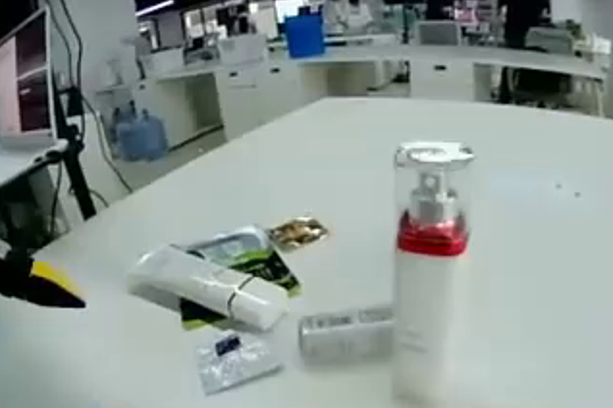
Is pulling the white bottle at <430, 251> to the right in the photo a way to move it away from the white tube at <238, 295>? yes
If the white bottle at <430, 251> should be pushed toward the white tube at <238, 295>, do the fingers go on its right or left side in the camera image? right
